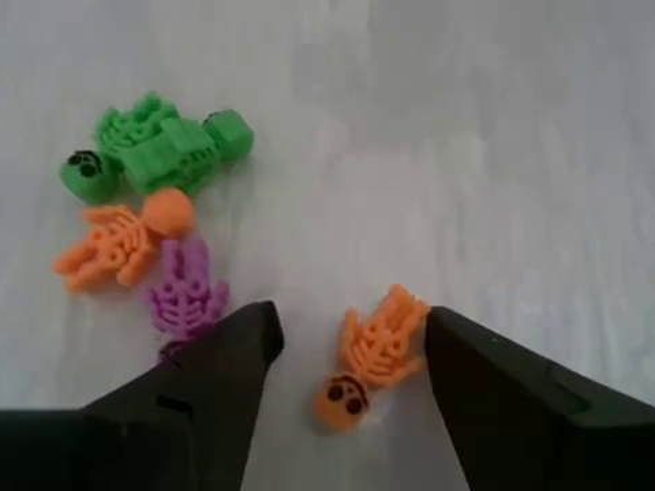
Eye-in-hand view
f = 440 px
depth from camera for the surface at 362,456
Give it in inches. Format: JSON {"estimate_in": 4.3}
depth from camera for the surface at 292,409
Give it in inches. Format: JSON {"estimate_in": 4.4}
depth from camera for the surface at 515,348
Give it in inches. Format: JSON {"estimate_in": 3.2}
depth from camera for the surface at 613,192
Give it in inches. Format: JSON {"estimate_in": 5.7}
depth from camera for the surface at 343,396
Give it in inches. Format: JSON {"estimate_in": 4.0}
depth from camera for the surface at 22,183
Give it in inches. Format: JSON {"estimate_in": 5.2}
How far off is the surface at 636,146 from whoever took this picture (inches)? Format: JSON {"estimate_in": 6.0}
